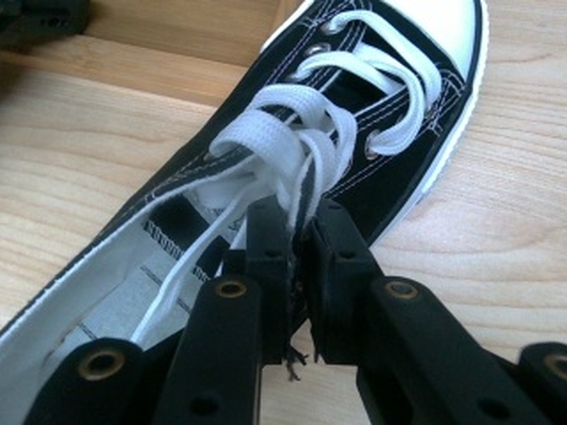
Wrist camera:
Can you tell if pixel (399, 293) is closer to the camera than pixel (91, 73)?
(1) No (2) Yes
2
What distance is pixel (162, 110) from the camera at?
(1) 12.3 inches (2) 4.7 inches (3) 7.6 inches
3
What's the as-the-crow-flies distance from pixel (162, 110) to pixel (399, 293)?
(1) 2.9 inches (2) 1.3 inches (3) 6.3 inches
3
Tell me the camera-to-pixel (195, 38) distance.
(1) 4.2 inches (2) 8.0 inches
2
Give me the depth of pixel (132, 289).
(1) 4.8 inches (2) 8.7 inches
1
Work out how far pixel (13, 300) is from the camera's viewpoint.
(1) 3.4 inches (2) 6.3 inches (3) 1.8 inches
2
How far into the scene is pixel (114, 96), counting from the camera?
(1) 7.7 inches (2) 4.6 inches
1
